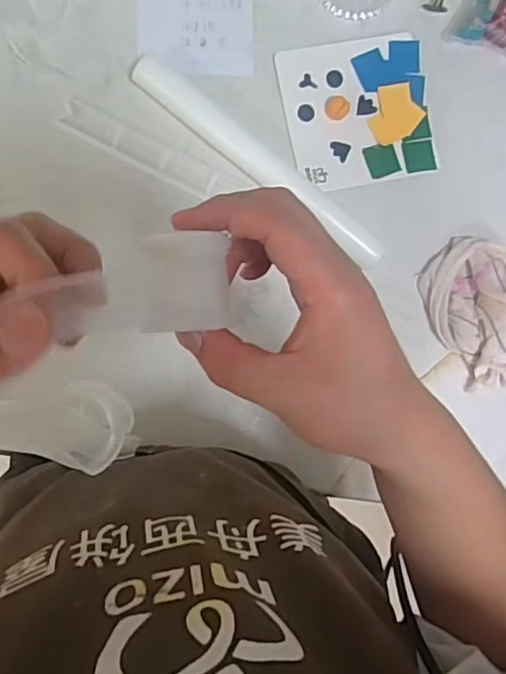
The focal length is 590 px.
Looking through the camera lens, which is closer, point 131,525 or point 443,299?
point 131,525

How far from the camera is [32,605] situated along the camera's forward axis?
29.1 centimetres

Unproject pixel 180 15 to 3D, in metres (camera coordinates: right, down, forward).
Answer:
(-0.080, -0.358, 0.620)

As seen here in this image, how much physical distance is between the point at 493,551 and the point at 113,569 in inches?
7.65

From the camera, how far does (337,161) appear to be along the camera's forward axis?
65.0 centimetres

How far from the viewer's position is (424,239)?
2.198 ft

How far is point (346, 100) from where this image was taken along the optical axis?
0.641 metres

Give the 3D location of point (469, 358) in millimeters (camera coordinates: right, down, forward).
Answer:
(240, 22, 660)

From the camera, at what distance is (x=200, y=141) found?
0.628 metres

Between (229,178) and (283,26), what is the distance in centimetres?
18.7

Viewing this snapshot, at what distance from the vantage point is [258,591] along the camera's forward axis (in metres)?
0.306

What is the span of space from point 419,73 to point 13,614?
650mm

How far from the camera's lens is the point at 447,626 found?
0.348 m

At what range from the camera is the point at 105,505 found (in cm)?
37.5

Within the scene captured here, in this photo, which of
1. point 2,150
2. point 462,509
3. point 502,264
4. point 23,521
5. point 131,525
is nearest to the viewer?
point 462,509

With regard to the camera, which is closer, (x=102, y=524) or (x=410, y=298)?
(x=102, y=524)

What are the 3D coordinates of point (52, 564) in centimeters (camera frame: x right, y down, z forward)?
(-10.5, 11.8, 31.7)

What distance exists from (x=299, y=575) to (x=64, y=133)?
1.622 feet

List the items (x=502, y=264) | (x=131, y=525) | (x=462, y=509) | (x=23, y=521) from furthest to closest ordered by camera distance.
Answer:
(x=502, y=264)
(x=23, y=521)
(x=131, y=525)
(x=462, y=509)

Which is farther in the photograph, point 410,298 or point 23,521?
point 410,298

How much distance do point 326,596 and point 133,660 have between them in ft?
0.335

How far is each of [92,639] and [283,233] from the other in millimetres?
195

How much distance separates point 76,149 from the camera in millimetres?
606
